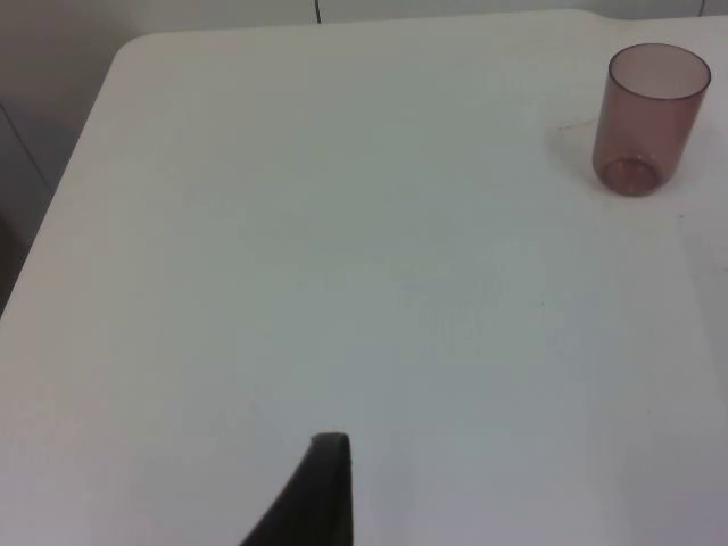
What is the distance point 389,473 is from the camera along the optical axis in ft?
1.363

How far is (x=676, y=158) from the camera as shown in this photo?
0.533m

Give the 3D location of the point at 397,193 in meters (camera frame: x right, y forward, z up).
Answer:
(0.024, 0.576, 0.076)

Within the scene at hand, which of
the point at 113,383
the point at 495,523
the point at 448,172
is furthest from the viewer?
the point at 448,172

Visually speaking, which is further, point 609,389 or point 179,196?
point 179,196

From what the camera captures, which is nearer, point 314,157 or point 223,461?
point 223,461

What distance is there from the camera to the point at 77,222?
578 mm

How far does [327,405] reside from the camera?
0.448 m

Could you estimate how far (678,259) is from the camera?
20.05 inches

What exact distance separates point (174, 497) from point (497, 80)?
1.564 feet

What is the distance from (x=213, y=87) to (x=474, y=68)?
0.849 feet

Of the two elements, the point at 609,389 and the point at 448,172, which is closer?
the point at 609,389

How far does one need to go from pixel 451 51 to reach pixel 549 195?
0.749 feet

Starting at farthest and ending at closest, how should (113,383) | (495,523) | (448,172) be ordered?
(448,172), (113,383), (495,523)

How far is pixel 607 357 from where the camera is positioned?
459 mm

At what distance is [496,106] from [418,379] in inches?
12.09

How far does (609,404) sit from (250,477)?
0.737ft

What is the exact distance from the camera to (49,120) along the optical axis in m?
0.875

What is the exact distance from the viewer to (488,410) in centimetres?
43.9

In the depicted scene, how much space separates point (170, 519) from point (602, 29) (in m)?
0.615

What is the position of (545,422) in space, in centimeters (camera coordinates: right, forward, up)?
(10.9, 43.1, -8.4)

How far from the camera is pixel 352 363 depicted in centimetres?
46.9

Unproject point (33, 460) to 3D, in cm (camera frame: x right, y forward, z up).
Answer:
(-20.8, 43.7, -10.8)
